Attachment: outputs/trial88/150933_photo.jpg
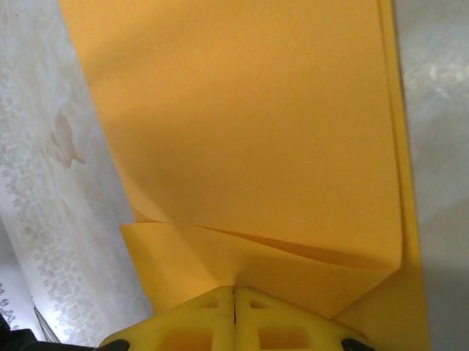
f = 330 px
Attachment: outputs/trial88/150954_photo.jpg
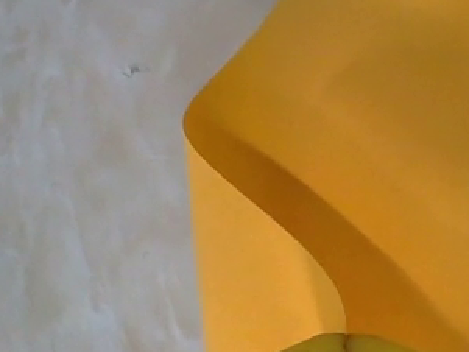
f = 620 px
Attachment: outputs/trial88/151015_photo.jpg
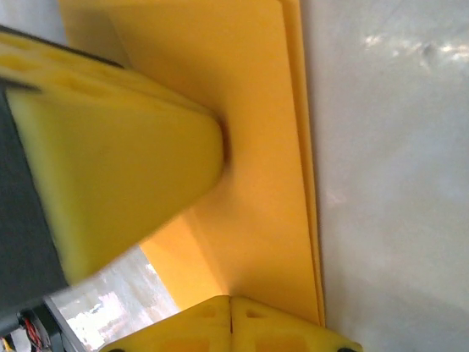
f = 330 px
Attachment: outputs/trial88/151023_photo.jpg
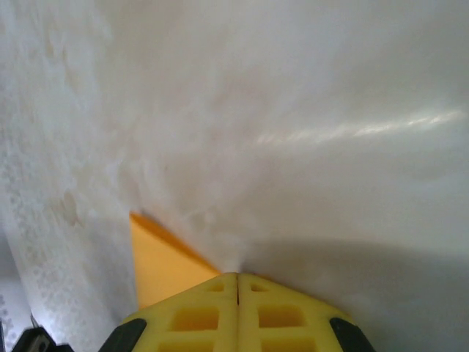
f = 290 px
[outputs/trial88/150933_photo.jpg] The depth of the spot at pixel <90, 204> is 0.170 metres.
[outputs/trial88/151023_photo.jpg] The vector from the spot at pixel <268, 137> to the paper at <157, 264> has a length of 0.085 metres.
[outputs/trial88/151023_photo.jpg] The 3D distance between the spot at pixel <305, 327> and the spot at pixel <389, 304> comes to 0.019 metres.
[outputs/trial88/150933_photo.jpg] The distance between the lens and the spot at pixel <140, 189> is 0.117 metres.
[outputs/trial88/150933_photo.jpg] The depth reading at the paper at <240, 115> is 0.071 metres.
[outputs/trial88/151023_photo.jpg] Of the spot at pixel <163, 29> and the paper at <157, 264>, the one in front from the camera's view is the spot at pixel <163, 29>.
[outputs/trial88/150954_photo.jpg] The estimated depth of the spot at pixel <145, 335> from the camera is 0.166 metres.
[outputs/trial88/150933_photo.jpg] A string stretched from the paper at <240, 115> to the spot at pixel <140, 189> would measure 0.060 metres.
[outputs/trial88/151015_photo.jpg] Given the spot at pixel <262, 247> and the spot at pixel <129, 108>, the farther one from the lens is the spot at pixel <262, 247>.
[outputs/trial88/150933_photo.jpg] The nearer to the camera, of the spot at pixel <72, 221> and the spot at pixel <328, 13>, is the spot at pixel <328, 13>.
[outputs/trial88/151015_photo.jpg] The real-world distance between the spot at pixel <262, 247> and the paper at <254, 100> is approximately 0.034 metres.
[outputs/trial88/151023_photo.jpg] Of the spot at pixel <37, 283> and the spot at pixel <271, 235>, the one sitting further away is the spot at pixel <37, 283>.
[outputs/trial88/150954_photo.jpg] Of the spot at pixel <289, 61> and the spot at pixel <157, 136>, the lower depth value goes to the spot at pixel <289, 61>.
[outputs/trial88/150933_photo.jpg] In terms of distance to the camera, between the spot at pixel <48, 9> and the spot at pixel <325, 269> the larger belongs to the spot at pixel <48, 9>.
